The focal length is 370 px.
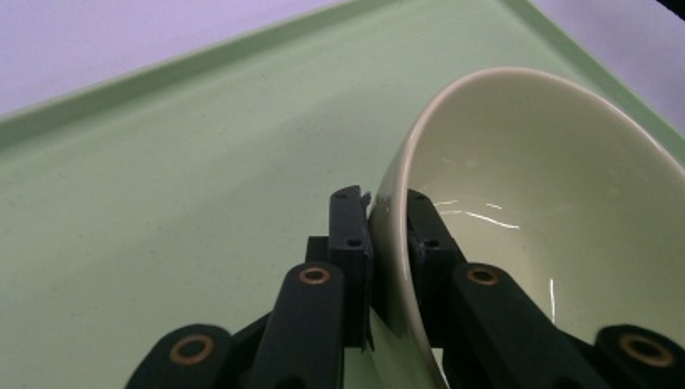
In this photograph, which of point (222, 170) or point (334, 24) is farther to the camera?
point (334, 24)

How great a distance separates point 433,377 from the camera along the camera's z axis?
0.063 m

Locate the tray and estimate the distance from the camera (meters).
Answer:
[150,179], 0.134 meters

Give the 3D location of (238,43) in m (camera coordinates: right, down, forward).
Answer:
(-0.047, -0.068, 0.165)

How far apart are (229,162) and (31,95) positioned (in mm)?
77

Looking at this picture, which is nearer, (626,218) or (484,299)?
(484,299)

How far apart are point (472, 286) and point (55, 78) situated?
0.553ft

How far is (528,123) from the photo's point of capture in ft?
0.380

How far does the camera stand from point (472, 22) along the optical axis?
0.806 ft

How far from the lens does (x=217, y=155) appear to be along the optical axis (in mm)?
146

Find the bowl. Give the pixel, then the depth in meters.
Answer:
[529, 189], 0.142 meters

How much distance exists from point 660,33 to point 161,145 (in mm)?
415

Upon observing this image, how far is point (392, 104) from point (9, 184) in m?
0.158

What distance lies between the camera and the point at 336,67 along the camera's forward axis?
0.189 m

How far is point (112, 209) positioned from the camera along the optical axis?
12.5cm

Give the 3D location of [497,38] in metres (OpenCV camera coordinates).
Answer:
(0.104, -0.104, 0.246)

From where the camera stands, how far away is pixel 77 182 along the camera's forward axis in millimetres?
126

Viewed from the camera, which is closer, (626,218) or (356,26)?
(626,218)

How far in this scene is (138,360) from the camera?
0.354ft
